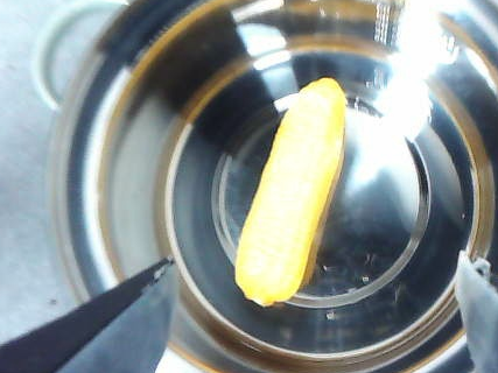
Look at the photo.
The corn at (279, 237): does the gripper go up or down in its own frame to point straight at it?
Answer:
Down.
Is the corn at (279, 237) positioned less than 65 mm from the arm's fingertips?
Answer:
No.
